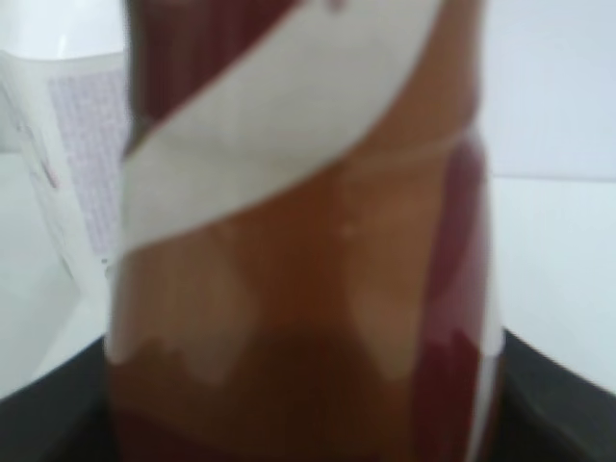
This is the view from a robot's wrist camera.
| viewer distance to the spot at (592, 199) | 30.6 centimeters |
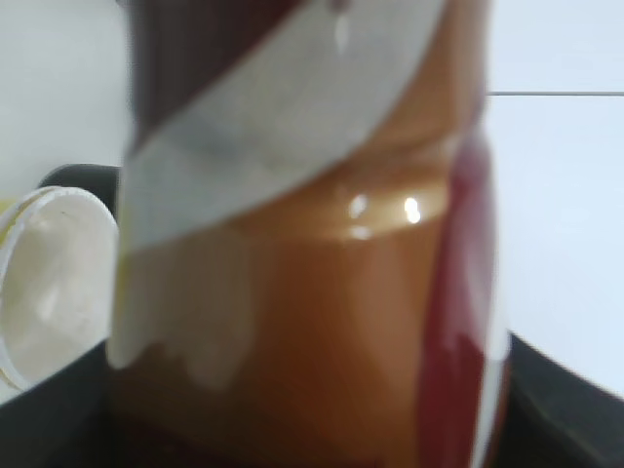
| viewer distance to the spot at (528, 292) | 43.6 centimeters |
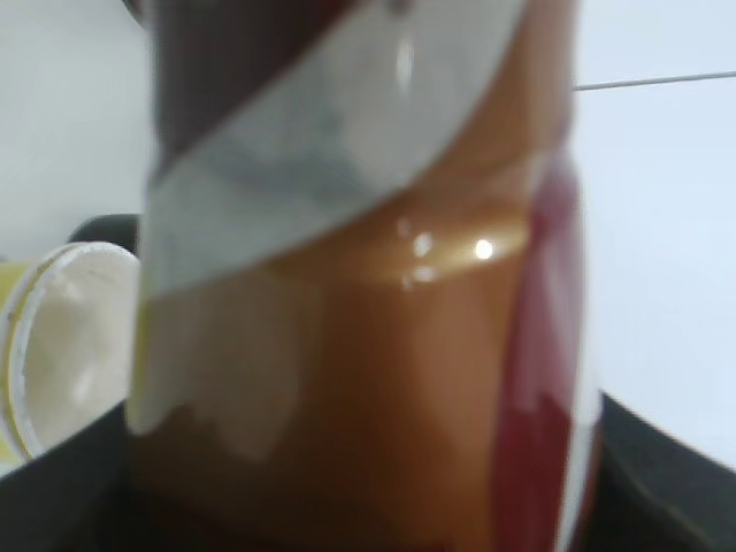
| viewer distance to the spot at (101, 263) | 16.1 centimeters |
